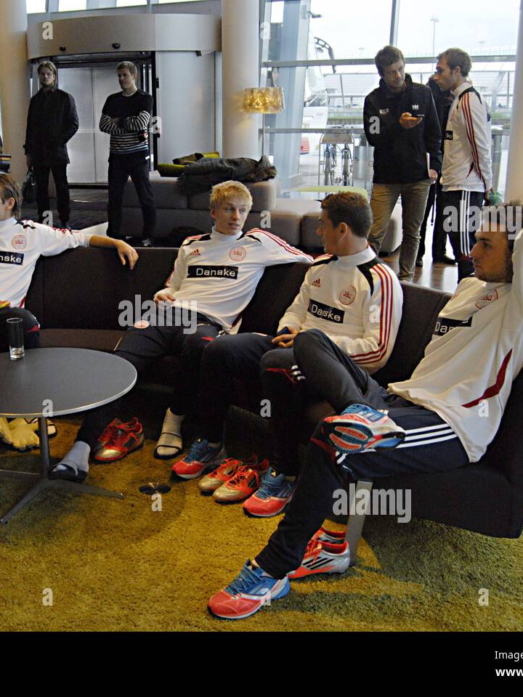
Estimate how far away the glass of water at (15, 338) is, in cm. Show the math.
Edge pixels: (13, 317), (17, 359)
Physical span ≈ 16.9 cm
Span in pixels = √((17 − 13)² + (359 − 317)²) = 42 px
Focal length ≈ 770 px
Distance from the camera = focal length × physical span ÷ span in pixels = 770 × 16.9 ÷ 42 = 309.8 cm
